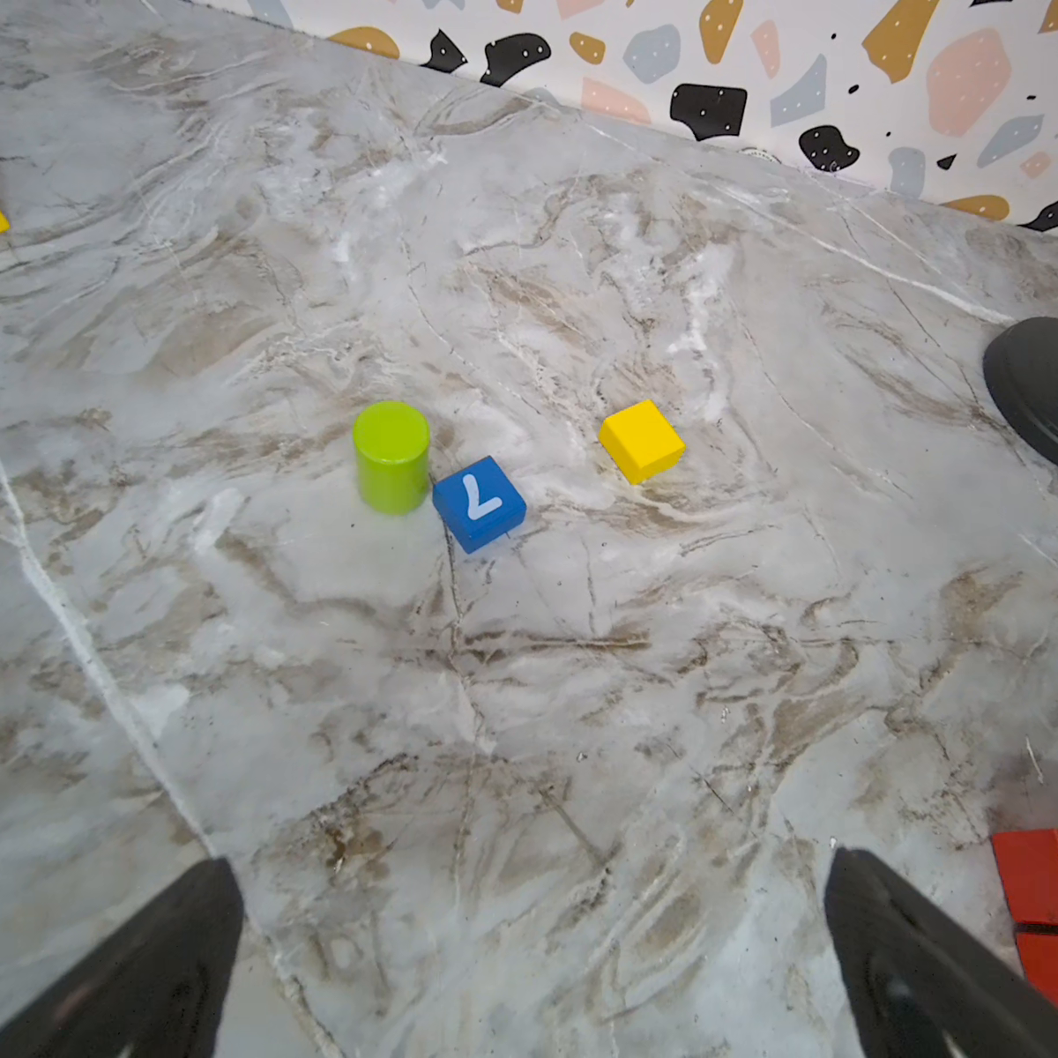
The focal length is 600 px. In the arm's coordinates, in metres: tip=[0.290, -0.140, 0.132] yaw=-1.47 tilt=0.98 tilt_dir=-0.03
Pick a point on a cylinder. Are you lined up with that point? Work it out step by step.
Cylinder: at (391, 457)
Where the gripper would land, going straight down: (465, 905)
Error right in the picture ≈ -0.039 m
Error up in the picture ≈ 0.143 m
Picture right, in the arm's axes = (cos(yaw), sin(yaw)) = (cos(-1.47), sin(-1.47)) = (0.101, -0.995)
Picture up, in the arm's axes = (-sin(yaw), cos(yaw)) = (0.995, 0.101)
Move = error right × picture right + error up × picture up = -0.039 × (0.101, -0.995) + 0.143 × (0.995, 0.101) = (0.138, 0.053) m
New position = tip + move = (0.290, -0.140) + (0.138, 0.053) = (0.428, -0.087) m
Length of the move = √(0.138² + 0.053²) = 0.148 m
Lined up (within 0.02 m)? 0.148 ≥ 0.02, so no
